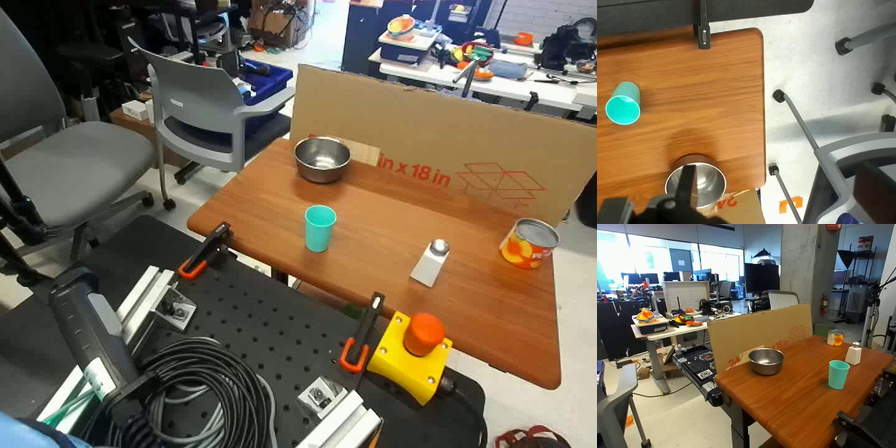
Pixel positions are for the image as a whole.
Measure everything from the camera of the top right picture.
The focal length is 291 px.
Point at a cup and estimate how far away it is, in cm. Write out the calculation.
Location: (625, 104)
Opposite edges: (606, 103), (640, 103)
Apparent size = 640 - 606 = 34 px
Real size ≈ 4.7 cm
Depth = focal length × real size / apparent size = 291 × 4.7 / 34 = 40.2 cm
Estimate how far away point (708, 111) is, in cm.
52.1
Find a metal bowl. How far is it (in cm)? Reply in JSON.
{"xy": [711, 184], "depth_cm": 60.6}
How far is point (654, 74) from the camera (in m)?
0.47
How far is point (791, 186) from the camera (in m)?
1.62
